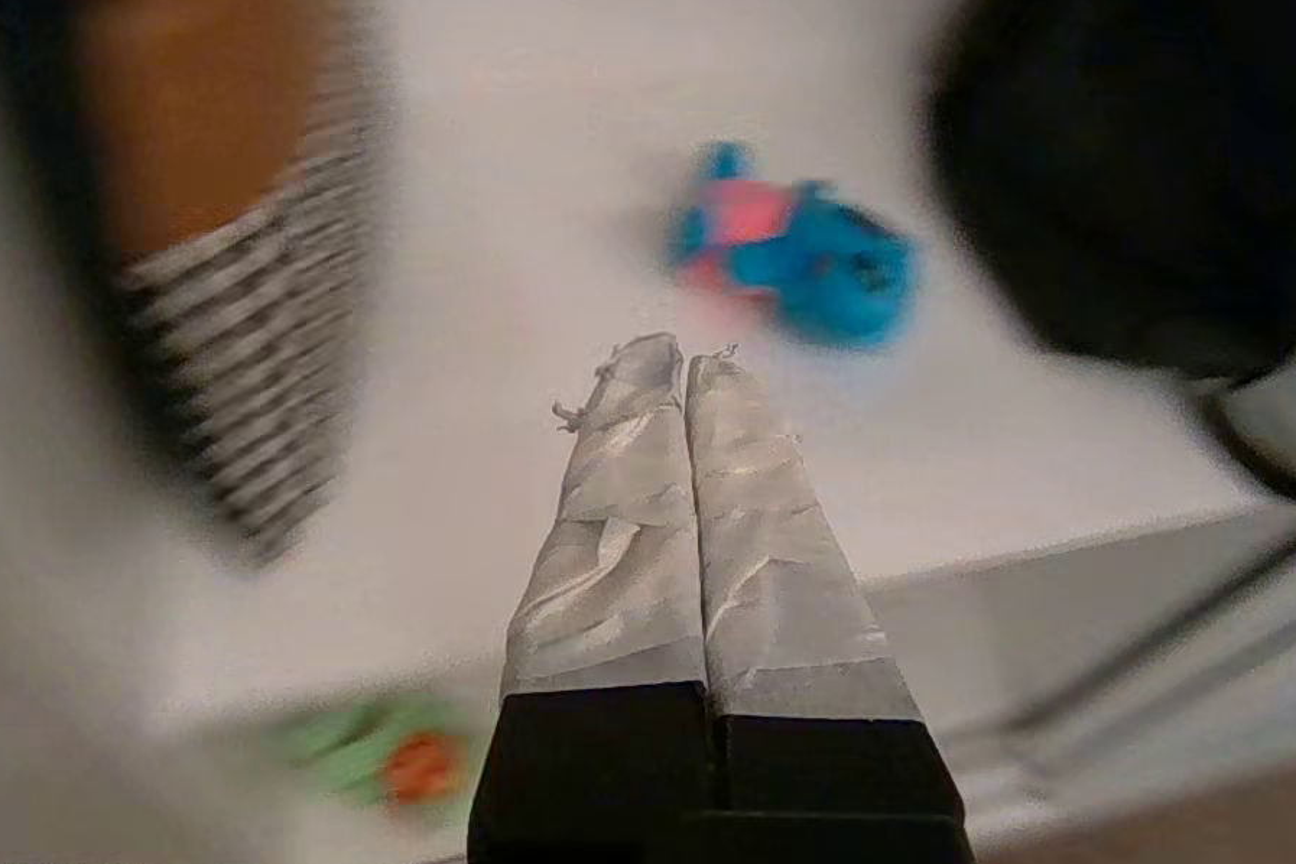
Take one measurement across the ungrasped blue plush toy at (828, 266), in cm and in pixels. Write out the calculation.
Actual size ≈ 15.2 cm
Endpoints: (695, 202), (909, 305)
Size in the image = sqrt((909 - 695)^2 + (305 - 202)^2) = 237 px
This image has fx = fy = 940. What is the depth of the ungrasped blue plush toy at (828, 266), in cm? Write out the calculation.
Depth = focal length * actual size / size in the image = 940 * 15.2 / 237 = 60.3 cm
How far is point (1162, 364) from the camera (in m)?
0.62
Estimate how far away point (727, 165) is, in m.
0.64
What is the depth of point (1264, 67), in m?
0.57
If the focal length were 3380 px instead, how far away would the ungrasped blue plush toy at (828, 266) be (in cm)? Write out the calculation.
Depth = focal length * actual size / size in the image = 3380 * 15.2 / 237 = 216.8 cm
